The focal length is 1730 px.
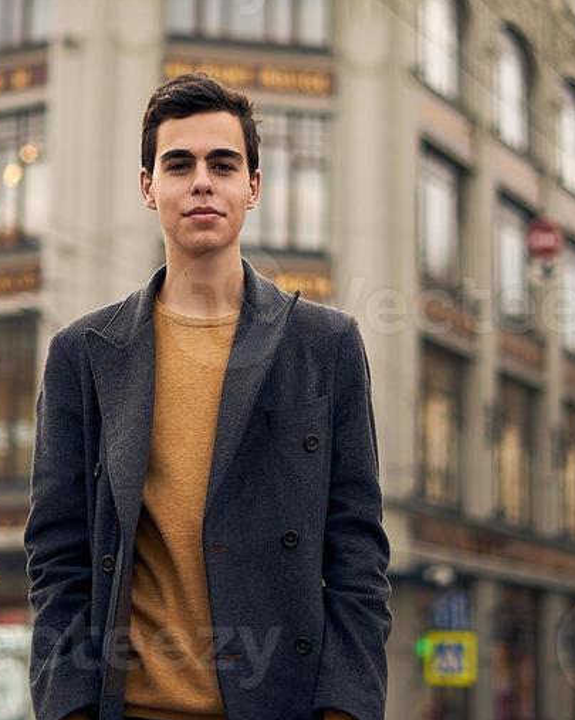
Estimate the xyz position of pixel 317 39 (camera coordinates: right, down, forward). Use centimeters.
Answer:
(50, -542, 2929)

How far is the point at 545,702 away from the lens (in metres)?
34.2

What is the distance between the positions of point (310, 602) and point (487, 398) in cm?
2939

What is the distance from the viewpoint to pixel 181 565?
303cm

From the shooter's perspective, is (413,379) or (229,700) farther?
(413,379)

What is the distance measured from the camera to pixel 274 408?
3.12m

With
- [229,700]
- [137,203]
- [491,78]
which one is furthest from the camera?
[491,78]

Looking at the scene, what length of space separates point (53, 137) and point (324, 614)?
83.9ft

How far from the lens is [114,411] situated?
3.16 metres

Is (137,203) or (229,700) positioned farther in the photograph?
(137,203)

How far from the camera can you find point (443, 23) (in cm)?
3193

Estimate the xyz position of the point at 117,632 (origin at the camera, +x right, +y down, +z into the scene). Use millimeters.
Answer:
(-291, 466, 2965)

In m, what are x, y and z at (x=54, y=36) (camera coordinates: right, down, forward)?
(-3.83, -5.34, 28.35)

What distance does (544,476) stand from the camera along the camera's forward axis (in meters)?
35.1

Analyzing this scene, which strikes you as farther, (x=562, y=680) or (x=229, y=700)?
(x=562, y=680)

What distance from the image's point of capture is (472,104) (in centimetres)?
3268

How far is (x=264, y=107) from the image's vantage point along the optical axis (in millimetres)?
28449

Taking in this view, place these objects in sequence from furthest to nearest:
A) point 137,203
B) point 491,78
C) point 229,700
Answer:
point 491,78 > point 137,203 > point 229,700

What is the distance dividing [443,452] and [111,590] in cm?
2822

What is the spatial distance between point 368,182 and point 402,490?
5.11 meters

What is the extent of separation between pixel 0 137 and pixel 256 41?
456 cm

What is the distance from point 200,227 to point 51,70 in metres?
25.7

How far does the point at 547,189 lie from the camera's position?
36030 mm
